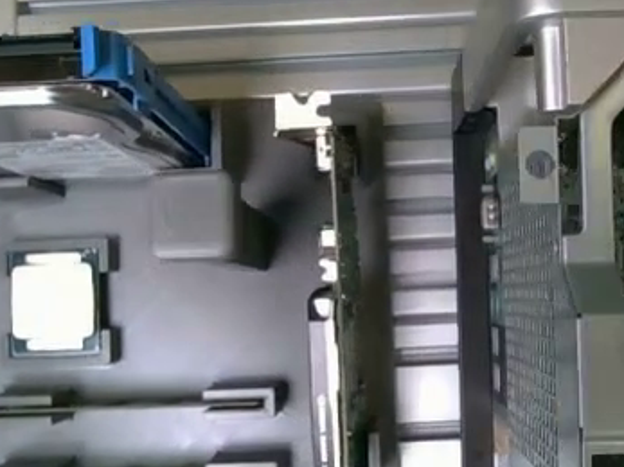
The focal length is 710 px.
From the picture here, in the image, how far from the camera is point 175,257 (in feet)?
0.783

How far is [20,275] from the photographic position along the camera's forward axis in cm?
36.8

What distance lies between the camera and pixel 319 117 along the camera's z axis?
0.247 m

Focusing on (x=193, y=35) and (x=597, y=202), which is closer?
(x=597, y=202)

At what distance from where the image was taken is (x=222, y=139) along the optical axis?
34.3 cm

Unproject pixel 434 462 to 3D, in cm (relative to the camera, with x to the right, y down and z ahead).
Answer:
(6.4, 12.1, 36.4)

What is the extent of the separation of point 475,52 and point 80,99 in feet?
0.496

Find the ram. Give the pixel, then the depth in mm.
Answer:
(139, 401), 368 mm

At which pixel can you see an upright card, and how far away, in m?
(353,311), 0.312 m

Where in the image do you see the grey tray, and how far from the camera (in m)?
[184, 338], 0.371 m

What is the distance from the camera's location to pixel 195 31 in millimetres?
396

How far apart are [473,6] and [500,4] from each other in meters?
0.161

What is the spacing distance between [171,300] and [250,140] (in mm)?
93

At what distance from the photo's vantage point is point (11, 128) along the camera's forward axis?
26.5 cm

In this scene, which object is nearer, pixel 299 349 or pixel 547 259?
pixel 547 259

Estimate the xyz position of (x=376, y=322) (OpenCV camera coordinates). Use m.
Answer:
(0.034, 0.047, 0.371)

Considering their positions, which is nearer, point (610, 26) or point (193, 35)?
point (610, 26)

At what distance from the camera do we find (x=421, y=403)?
368 millimetres

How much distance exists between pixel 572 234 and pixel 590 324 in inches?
1.27

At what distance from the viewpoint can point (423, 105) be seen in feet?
1.249
